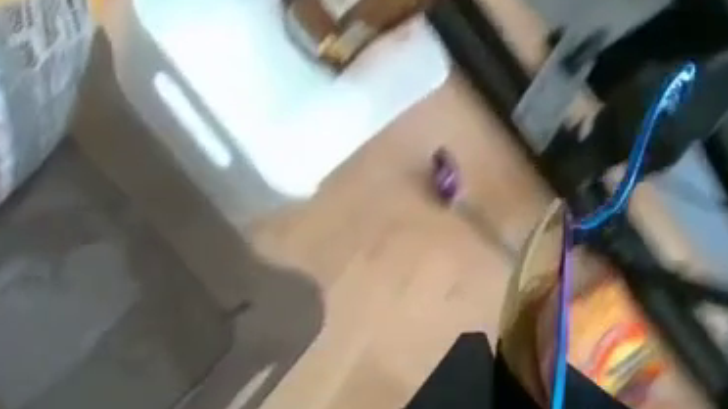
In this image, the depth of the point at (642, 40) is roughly 837 millimeters.
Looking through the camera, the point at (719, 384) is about 688 millimeters away.
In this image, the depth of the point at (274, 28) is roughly 478 millimeters.
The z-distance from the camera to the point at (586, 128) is 611 millimeters.
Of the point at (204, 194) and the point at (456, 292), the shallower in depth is the point at (204, 194).
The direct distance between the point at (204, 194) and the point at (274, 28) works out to 167 millimeters.
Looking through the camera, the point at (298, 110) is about 468 millimeters away.
